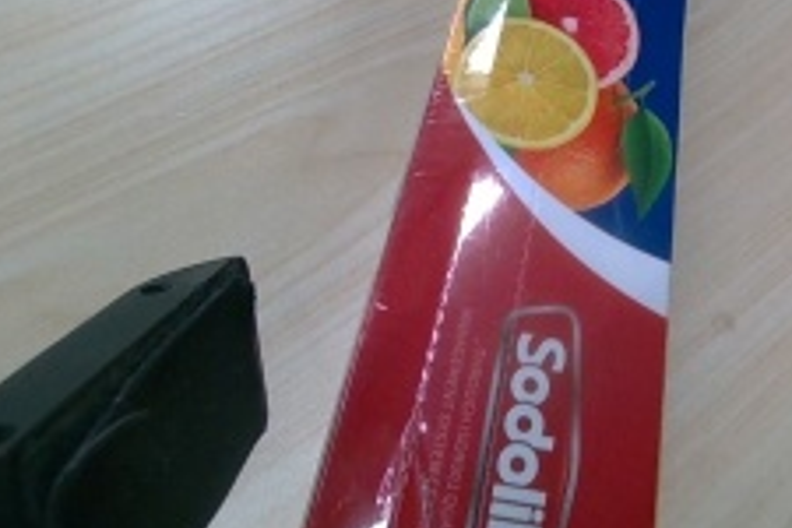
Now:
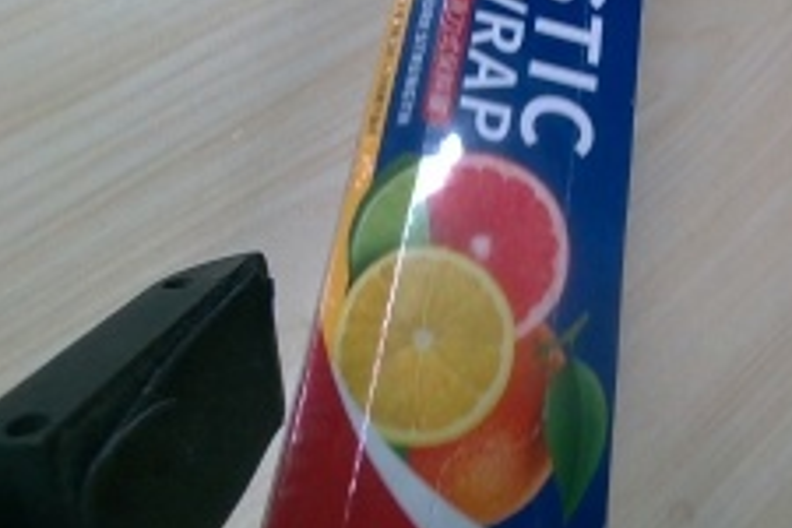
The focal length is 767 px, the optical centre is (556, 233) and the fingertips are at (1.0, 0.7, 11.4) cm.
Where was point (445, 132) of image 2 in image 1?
out of view
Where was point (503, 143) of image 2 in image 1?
out of view
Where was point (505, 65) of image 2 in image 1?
out of view
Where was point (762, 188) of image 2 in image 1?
[789, 82]
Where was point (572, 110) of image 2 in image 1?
out of view
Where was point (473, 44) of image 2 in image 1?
out of view
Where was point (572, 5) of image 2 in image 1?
out of view
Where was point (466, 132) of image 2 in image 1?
out of view
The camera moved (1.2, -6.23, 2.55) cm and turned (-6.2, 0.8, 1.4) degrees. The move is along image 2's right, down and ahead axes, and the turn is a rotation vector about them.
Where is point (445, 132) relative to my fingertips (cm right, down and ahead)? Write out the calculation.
Match in image 1: out of view, so can't triangulate
Depth: about 13.3 cm
Right of the camera = (x - centre x) * depth / focal length = (445 - 556) * 13.3 / 767 = -1.9 cm
Down from the camera = (y - centre y) * depth / focal length = (132 - 233) * 13.3 / 767 = -1.8 cm
From the fingertips = (right, down, depth) - fingertips = (-1.9, -1.8, 13.3) - (1.0, 0.7, 11.4) = (-2.9, -2.5, 1.9) cm
Between the fingers? no
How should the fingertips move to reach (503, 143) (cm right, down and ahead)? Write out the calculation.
Match in image 1: out of view, so can't triangulate
Depth: about 13.5 cm
Right of the camera = (x - centre x) * depth / focal length = (503 - 556) * 13.5 / 767 = -0.9 cm
Down from the camera = (y - centre y) * depth / focal length = (143 - 233) * 13.5 / 767 = -1.6 cm
From the fingertips = (right, down, depth) - fingertips = (-0.9, -1.6, 13.5) - (1.0, 0.7, 11.4) = (-1.9, -2.3, 2.1) cm
Between the fingers? no
